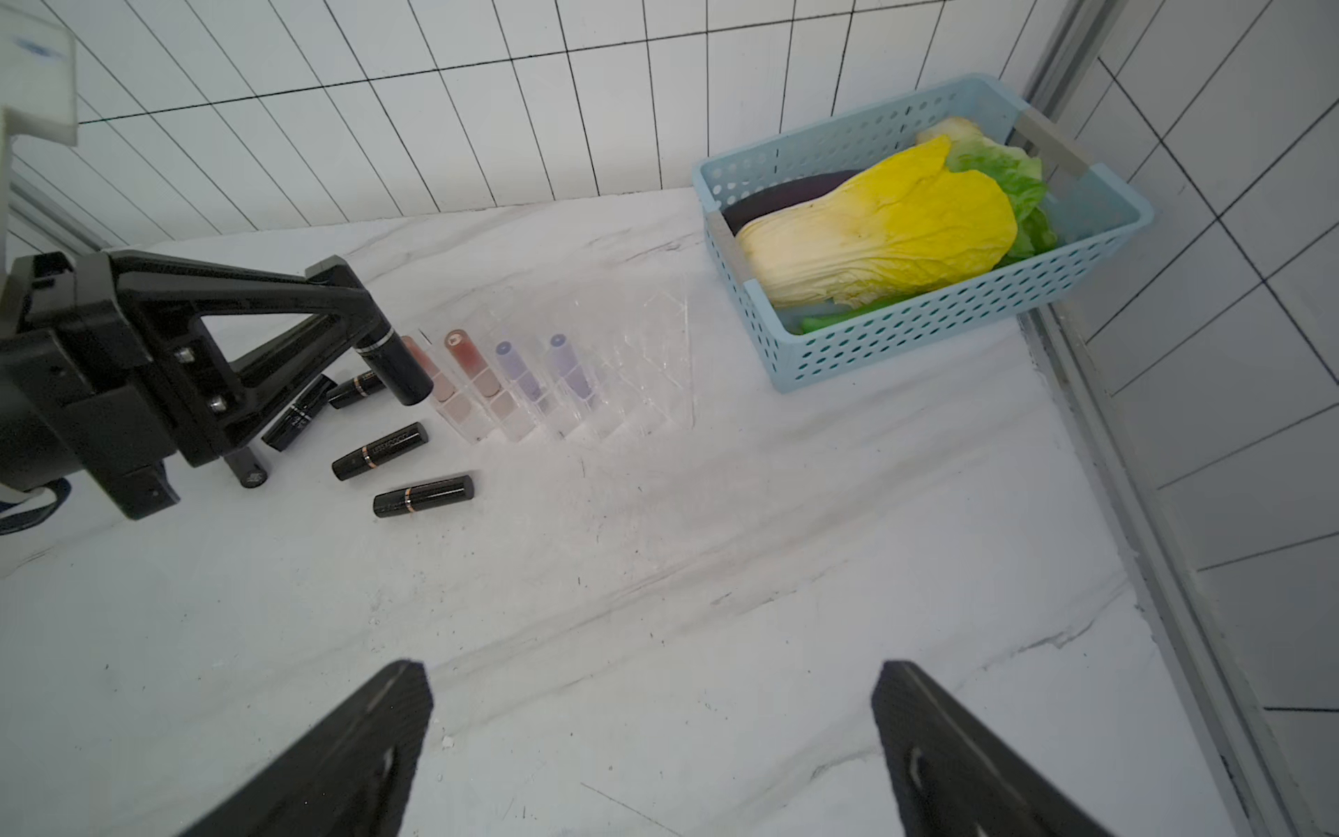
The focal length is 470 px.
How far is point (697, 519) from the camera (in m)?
0.368
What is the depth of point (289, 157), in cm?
55.9
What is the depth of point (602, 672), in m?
0.327
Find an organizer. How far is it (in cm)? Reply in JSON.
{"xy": [1099, 210], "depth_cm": 37.0}
